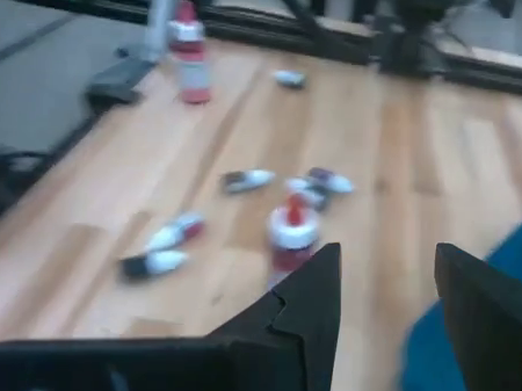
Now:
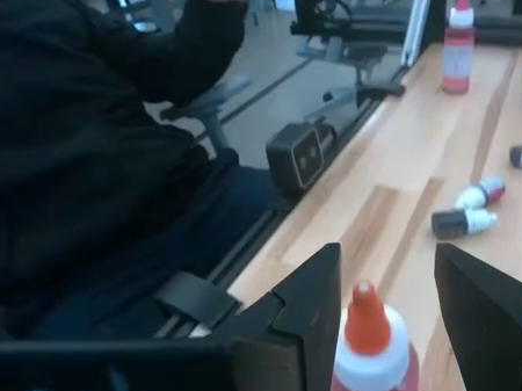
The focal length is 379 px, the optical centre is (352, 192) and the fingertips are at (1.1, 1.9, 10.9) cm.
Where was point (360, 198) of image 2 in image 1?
[51, 240]
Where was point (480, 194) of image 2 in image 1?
[173, 233]
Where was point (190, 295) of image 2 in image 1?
out of view
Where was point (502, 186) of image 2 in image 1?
[200, 221]
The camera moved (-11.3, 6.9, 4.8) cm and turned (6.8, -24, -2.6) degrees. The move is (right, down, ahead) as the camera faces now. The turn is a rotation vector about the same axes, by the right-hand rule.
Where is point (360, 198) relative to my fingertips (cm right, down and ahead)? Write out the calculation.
Match in image 1: (51, 240)
Lens distortion: small
Without the rotation = (51, 240) rotated by (-6.8, 24, 2.6) degrees = (249, 265)
Shift in x = 249 - 360 = -111 px
Pixels from centre = 249 - 352 = -103 px
Depth = (focal length * move right - pixels from centre * move ahead) / shift = (379 * (-11.3) - (-103) * 4.8) / (-111) = (-4282.7 - (-494.4)) / (-111) = -3788.3 / (-111) = 34.1 cm
Right of the camera = (x - centre x) * depth / focal length = (360 - 352) * 34.1 / 379 = 0.7 cm
Down from the camera = (y - centre y) * depth / focal length = (198 - 192) * 34.1 / 379 = 0.5 cm
From the fingertips = (right, down, depth) - fingertips = (0.7, 0.5, 34.1) - (1.1, 1.9, 10.9) = (-0.4, -1.4, 23.2) cm
Would the fingertips close on that exact spot? no
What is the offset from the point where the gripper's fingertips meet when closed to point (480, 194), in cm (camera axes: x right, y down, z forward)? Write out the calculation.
Match in image 1: (173, 233)
Lens distortion: small
Without the rotation = (173, 233) rotated by (-6.8, 24, 2.6) degrees = (340, 269)
Shift in x = 340 - 480 = -140 px
Pixels from centre = 340 - 352 = -12 px
Depth = (focal length * move right - pixels from centre * move ahead) / shift = (379 * (-11.3) - (-12) * 4.8) / (-140) = (-4282.7 - (-57.6)) / (-140) = -4225.1 / (-140) = 30.2 cm
Right of the camera = (x - centre x) * depth / focal length = (480 - 352) * 30.2 / 379 = 10.2 cm
Down from the camera = (y - centre y) * depth / focal length = (194 - 192) * 30.2 / 379 = 0.2 cm
From the fingertips = (right, down, depth) - fingertips = (10.2, 0.2, 30.2) - (1.1, 1.9, 10.9) = (9.1, -1.7, 19.3) cm
Would the fingertips close on that exact spot? no
